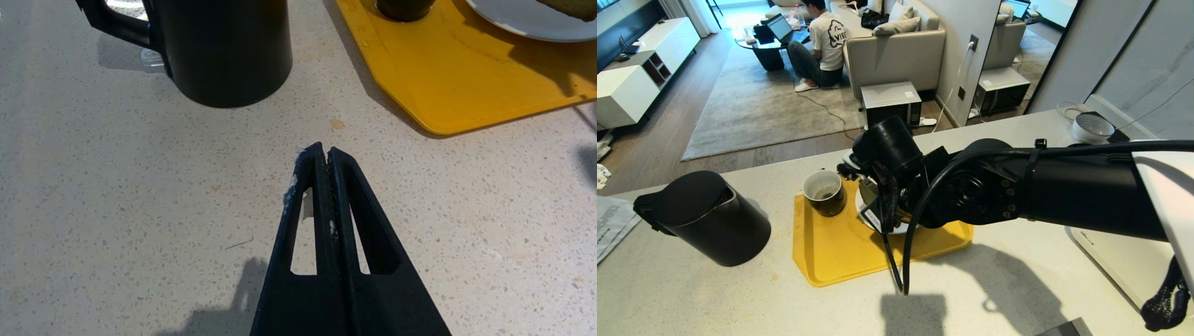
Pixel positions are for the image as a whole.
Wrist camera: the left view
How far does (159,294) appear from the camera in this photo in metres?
0.30

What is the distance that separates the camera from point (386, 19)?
462mm

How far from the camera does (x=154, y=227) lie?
1.077ft

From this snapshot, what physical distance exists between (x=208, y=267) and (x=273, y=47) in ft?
0.68

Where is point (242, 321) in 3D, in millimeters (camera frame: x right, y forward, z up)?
(-43, 290, -117)

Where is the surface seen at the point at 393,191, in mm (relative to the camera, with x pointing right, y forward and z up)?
(85, 348, -21)

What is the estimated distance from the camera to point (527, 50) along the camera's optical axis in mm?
440

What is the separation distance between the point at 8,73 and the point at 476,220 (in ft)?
1.66

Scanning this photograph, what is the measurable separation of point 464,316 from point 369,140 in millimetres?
174

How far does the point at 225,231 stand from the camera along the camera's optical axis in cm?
32.7

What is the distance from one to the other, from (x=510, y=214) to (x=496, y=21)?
234mm

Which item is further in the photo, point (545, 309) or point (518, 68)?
point (518, 68)

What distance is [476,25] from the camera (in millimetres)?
459

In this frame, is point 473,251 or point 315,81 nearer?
point 473,251

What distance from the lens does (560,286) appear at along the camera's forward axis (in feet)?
1.01

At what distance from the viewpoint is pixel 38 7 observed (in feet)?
1.55

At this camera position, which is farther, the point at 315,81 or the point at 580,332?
the point at 315,81
